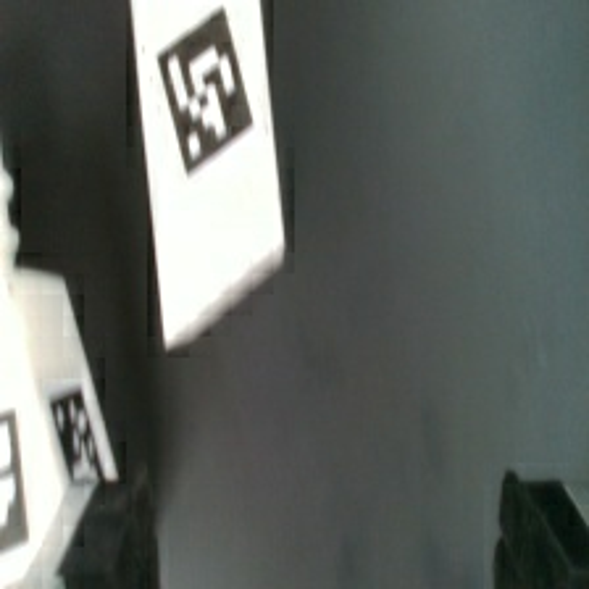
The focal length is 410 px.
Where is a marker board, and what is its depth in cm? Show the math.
Pixel: (216, 185)
Endpoints: (149, 175), (275, 162)
Span in the image = √((275 − 149)² + (175 − 162)²) = 127 px
Real span ≈ 3.4 cm
Depth = focal length × real span ÷ span in the image = 410 × 3.4 ÷ 127 = 11.0 cm
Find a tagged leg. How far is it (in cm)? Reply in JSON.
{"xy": [40, 408], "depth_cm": 11.3}
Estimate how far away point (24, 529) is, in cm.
10.8
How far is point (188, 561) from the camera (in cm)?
14.5
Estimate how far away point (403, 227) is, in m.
0.152
